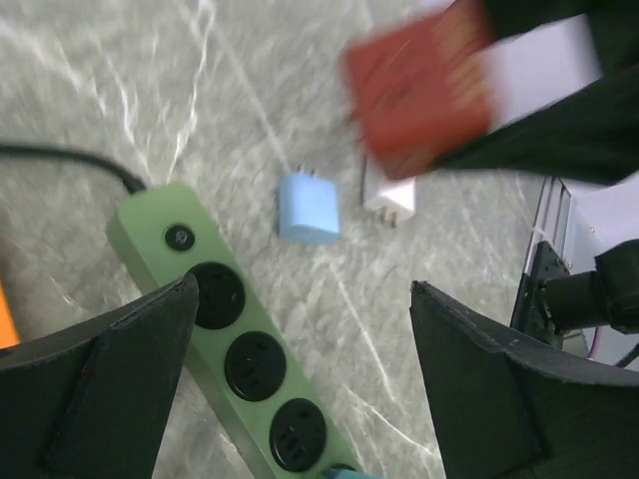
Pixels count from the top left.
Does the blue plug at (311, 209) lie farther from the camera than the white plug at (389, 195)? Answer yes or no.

no

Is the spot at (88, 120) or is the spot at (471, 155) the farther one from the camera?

the spot at (88, 120)

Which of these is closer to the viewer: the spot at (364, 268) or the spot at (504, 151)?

the spot at (504, 151)

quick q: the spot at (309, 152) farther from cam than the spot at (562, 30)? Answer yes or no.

no

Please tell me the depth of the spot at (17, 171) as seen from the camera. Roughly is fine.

about 20cm

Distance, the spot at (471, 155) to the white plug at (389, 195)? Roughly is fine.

about 17cm

